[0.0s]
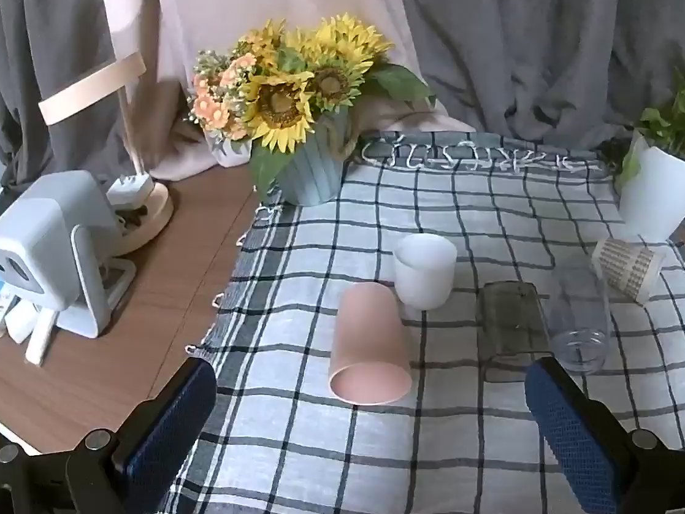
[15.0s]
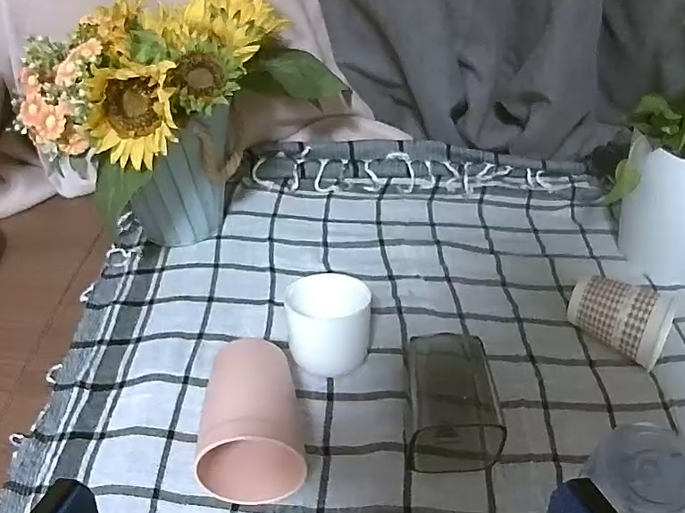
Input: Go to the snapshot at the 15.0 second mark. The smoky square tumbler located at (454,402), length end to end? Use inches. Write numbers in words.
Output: four inches
